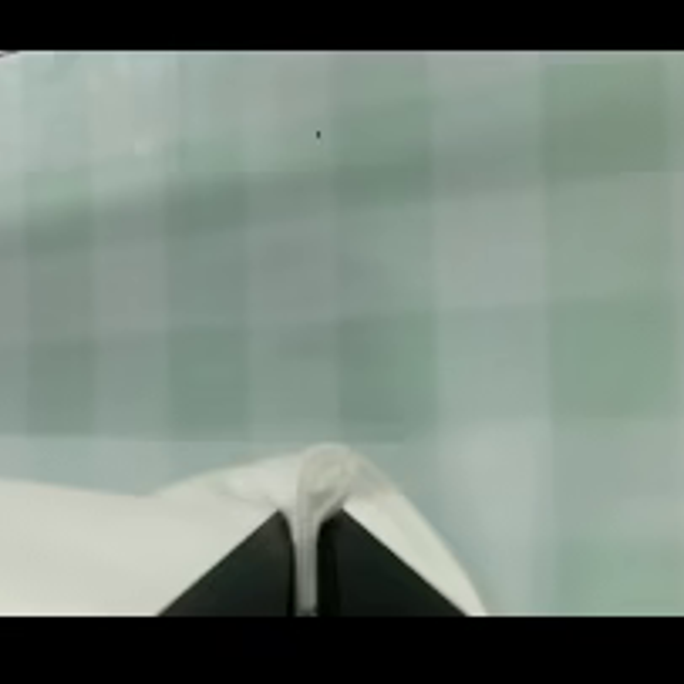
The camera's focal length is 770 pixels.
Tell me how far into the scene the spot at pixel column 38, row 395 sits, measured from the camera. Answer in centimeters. 36.5
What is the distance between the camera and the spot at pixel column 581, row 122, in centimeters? 28.7
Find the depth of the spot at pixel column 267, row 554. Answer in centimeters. 15.6
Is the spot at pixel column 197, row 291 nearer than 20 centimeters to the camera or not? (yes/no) No
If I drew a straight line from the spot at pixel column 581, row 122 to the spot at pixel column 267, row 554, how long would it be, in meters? 0.205
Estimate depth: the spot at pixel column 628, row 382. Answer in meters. 0.273
